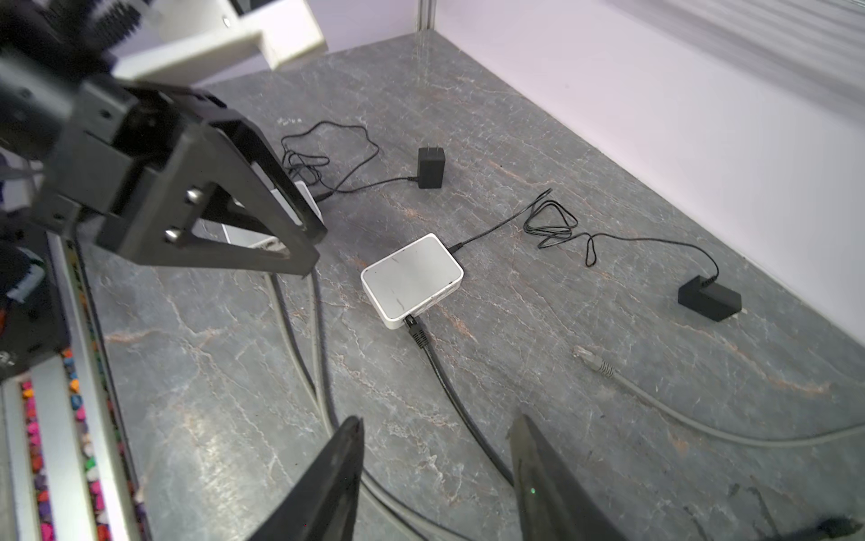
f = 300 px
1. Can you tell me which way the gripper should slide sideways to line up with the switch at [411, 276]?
left
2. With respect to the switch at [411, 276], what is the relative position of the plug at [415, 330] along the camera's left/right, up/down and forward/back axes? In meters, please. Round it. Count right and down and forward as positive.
+0.01, +0.05, -0.02
